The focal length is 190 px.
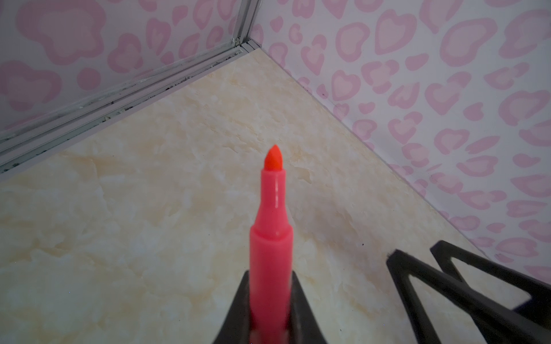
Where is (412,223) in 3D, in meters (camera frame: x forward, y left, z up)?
(0.453, -0.339, -0.113)

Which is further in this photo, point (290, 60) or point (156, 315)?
point (290, 60)

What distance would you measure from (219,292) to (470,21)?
0.570 metres

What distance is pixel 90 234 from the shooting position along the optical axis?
0.677 feet

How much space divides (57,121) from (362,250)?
51.3 cm

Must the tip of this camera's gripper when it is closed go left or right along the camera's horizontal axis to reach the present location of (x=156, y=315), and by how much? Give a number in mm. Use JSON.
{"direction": "left", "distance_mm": 115}

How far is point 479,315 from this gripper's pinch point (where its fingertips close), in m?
0.117

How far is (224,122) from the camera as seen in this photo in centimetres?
35.0

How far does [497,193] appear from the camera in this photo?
0.463 m

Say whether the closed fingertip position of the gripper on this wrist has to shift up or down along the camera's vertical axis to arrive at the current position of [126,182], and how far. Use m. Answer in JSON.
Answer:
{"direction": "up", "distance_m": 0.039}

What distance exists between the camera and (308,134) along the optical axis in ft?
1.428

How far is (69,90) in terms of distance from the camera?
28.3 centimetres

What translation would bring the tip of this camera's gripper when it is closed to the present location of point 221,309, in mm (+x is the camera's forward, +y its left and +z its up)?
(132, 54, -101)

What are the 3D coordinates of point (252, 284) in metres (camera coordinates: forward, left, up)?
(0.064, 0.005, -0.035)

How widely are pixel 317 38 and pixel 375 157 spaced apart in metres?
0.313

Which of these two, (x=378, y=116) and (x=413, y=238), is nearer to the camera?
(x=413, y=238)

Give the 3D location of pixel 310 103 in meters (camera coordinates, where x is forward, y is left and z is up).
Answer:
(0.493, -0.108, 0.164)

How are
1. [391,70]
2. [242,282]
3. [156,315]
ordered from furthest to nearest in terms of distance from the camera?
[391,70] > [156,315] > [242,282]

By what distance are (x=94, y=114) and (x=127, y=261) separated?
0.688ft

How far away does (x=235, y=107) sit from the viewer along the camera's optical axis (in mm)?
376

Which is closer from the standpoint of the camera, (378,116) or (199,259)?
(199,259)

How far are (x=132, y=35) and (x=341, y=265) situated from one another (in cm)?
48.7

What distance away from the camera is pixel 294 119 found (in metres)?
0.436

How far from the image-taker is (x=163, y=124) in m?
0.298

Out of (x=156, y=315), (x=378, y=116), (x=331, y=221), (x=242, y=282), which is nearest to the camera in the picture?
(x=242, y=282)

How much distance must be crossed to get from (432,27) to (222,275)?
53.6 cm

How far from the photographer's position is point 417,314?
0.420ft
